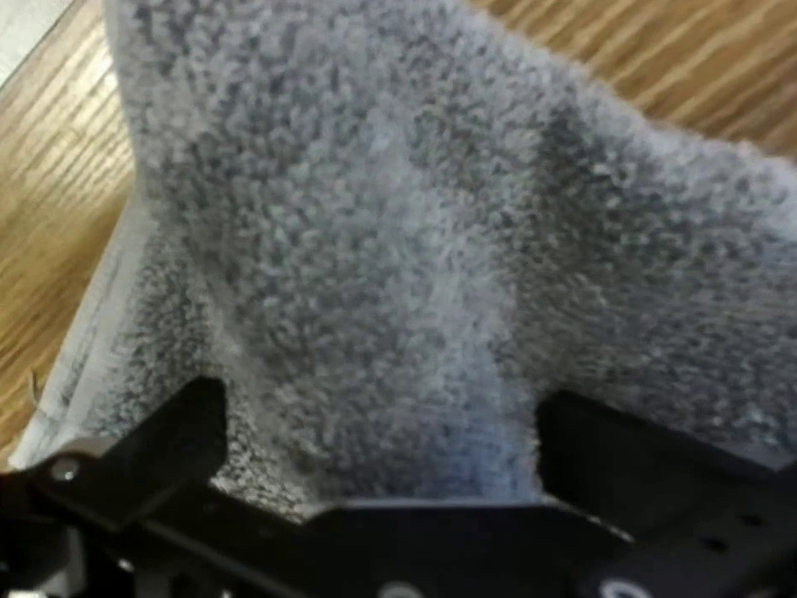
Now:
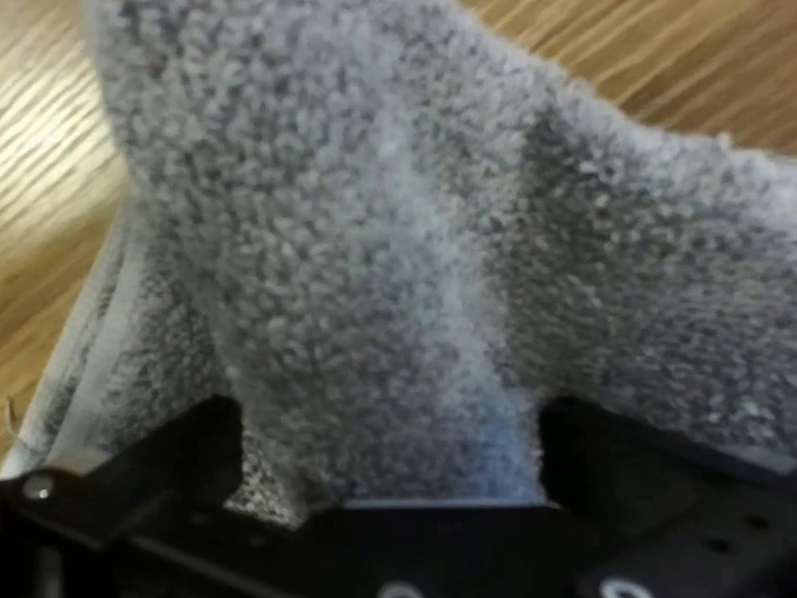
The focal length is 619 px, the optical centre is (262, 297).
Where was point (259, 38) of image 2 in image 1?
moved
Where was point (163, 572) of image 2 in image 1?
on the gripper
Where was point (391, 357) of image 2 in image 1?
moved
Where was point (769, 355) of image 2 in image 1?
moved
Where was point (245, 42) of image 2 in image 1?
moved
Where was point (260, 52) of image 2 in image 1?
moved
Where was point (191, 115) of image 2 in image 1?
moved
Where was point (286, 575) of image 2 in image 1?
on the gripper
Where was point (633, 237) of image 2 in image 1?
moved
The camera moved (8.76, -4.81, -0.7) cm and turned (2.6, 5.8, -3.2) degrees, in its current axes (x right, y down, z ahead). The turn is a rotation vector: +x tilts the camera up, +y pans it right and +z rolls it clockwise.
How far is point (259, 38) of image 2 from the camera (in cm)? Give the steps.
In image 1: it moved, so can't triangulate
Estimated depth ≈ 10.9 cm
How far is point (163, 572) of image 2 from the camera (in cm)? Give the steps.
In image 1: it moves with the camera, so can't triangulate
Estimated depth ≈ 7.8 cm
